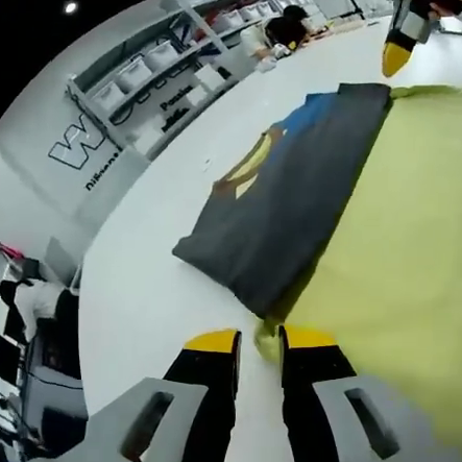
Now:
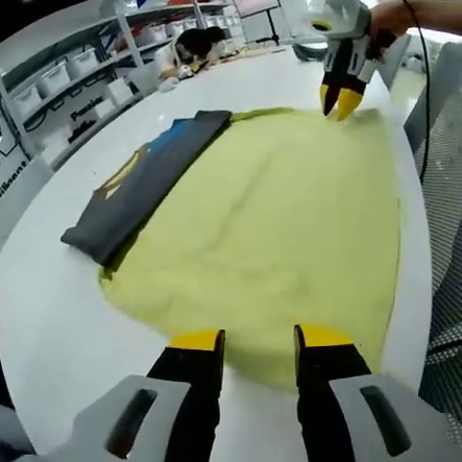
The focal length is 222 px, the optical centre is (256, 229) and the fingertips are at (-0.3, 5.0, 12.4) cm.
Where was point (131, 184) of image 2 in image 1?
[277, 177]
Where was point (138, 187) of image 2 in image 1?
[291, 183]
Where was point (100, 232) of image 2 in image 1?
[243, 253]
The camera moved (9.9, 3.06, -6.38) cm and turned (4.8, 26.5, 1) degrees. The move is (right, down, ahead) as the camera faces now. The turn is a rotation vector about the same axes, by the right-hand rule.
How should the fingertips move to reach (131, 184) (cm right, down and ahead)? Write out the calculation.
Same point in image 1: (277, 177)
Lens distortion: too large to triangulate
Estimated depth ~ 28.5 cm
Right of the camera ~ -18.4 cm
Down from the camera ~ -6.7 cm
From the fingertips = (right, down, depth) - fingertips = (-18.4, -6.7, 28.5) - (-0.3, 5.0, 12.4) = (-18.1, -11.7, 16.1) cm
If I closed now, would that point be between the fingertips? no
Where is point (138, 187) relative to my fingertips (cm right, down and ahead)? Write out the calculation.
Same point in image 1: (291, 183)
Lens distortion: too large to triangulate
Estimated depth ~ 27.2 cm
Right of the camera ~ -16.4 cm
Down from the camera ~ -5.9 cm
From the fingertips = (right, down, depth) - fingertips = (-16.4, -5.9, 27.2) - (-0.3, 5.0, 12.4) = (-16.1, -10.9, 14.8) cm
If I closed now, would that point be between the fingertips? no
